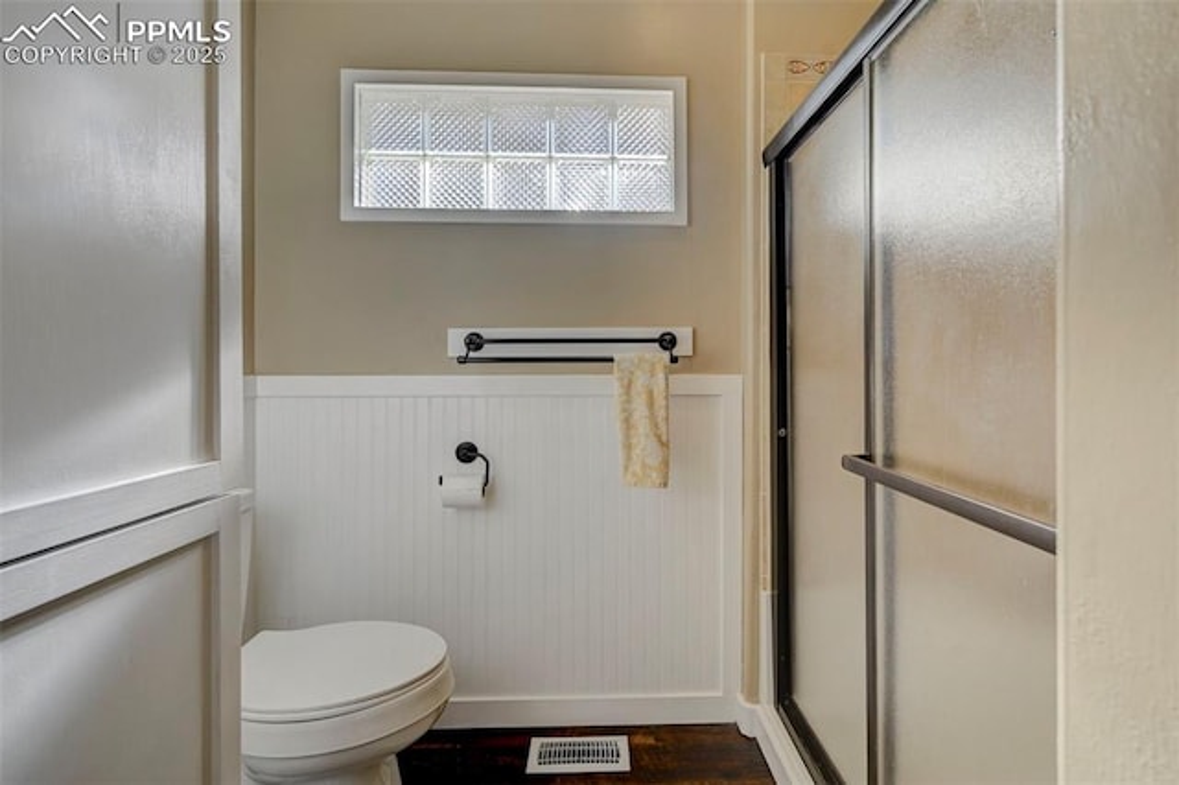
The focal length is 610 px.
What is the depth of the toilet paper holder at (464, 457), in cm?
181.1
